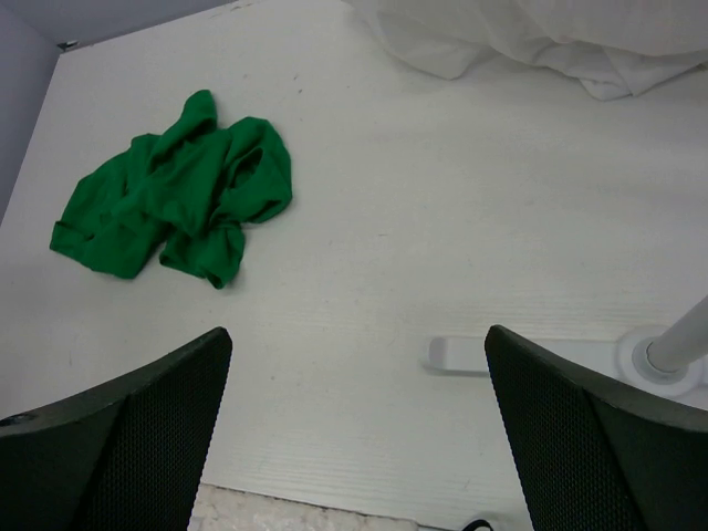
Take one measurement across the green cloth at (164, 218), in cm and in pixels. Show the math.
Actual size ≈ 25.6 cm
Edge pixels: (120, 277), (236, 123)
Size in the image = √((236 - 120)² + (277 - 123)²) = 193 px
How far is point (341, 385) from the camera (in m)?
0.439
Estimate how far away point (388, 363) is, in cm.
42.9
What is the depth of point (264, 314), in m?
0.497
